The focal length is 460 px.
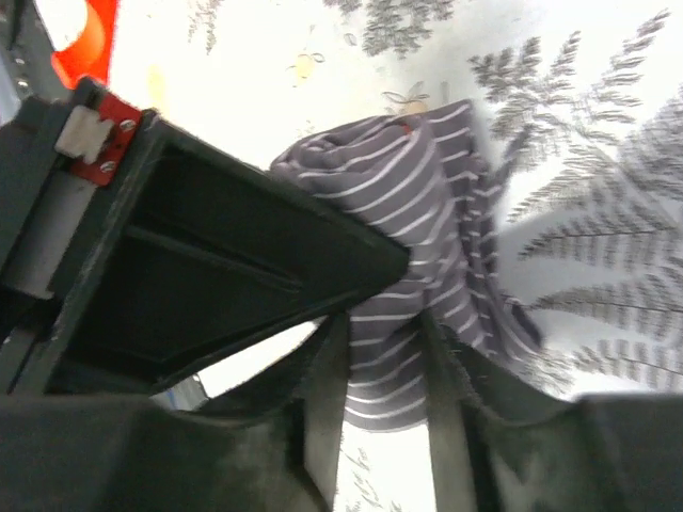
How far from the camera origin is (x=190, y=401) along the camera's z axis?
0.379 m

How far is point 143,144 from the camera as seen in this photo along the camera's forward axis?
0.106 meters

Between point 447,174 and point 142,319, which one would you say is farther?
point 447,174

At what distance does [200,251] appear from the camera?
120 mm

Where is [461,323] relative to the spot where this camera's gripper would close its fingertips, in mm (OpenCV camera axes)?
(26, 3, 4)

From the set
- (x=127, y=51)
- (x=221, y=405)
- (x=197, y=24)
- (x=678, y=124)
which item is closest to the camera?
(x=221, y=405)

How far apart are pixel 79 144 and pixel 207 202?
0.029 metres

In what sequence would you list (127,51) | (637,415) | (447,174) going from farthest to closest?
1. (127,51)
2. (447,174)
3. (637,415)

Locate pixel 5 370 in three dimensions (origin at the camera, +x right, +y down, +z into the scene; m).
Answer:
(-0.071, 0.025, 0.105)

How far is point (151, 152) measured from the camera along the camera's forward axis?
0.345 ft

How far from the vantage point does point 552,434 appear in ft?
0.113

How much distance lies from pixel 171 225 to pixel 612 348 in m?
0.131

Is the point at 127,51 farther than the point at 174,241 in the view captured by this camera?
Yes

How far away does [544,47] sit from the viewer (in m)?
0.127

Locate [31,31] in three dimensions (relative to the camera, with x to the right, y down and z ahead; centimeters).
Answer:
(-25.5, -18.6, 40.9)

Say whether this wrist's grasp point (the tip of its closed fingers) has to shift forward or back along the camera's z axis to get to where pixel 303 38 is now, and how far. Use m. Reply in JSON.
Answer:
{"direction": "forward", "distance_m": 0.045}

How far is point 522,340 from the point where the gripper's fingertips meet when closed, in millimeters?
49

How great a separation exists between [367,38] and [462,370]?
132 millimetres

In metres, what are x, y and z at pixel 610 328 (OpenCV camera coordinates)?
(0.082, 0.022, 0.132)

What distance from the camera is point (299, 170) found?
0.137 metres

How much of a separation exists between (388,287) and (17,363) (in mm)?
93

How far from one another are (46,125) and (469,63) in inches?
4.54

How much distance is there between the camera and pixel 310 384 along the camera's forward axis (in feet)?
0.282

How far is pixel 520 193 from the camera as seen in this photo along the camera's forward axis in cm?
14.3

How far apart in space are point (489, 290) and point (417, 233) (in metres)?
0.037

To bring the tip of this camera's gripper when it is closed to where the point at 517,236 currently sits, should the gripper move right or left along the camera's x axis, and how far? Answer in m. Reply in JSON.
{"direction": "right", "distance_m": 0.044}

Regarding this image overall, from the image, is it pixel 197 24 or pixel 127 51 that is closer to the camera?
pixel 197 24
